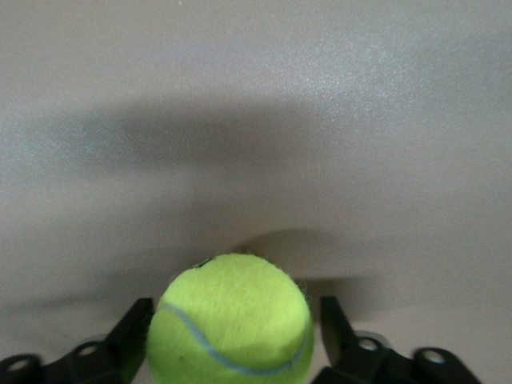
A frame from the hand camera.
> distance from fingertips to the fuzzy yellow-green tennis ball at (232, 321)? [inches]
2 inches
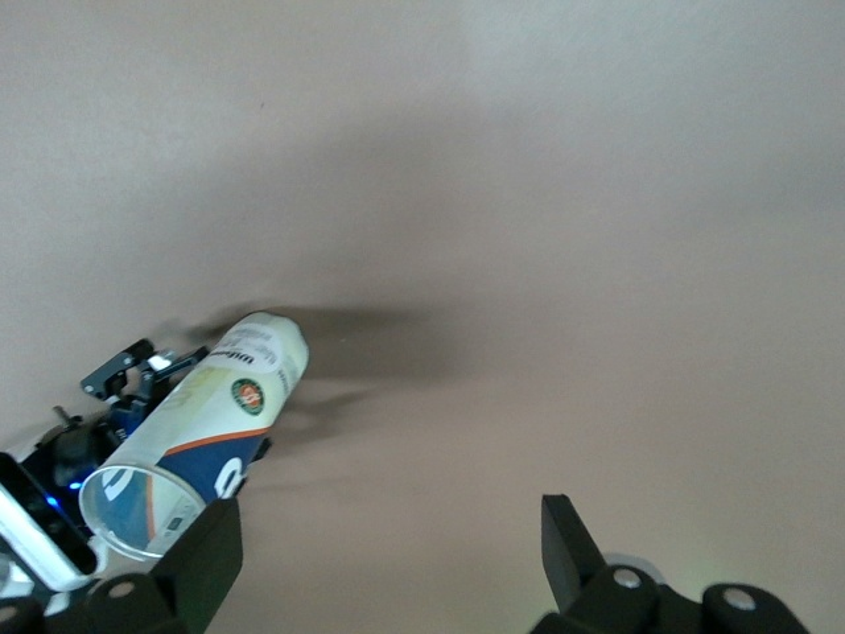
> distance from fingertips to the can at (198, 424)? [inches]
8 inches
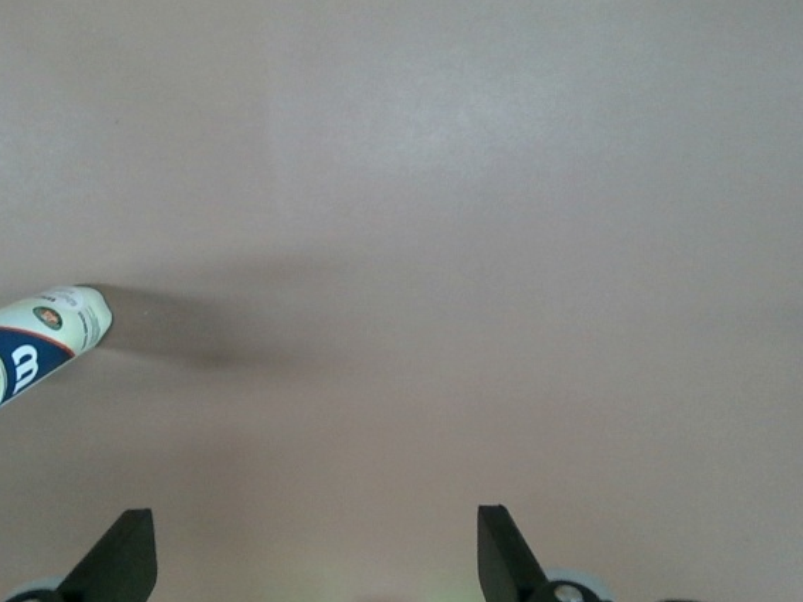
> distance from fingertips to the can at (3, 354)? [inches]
14 inches
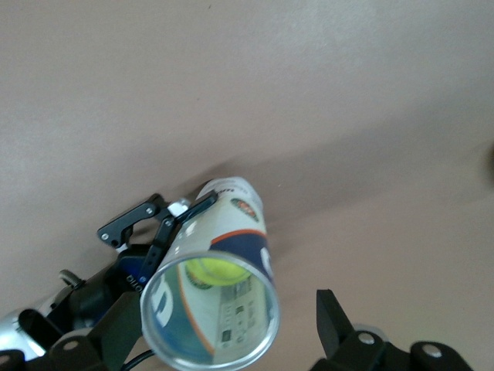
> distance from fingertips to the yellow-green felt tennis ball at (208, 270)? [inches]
3 inches
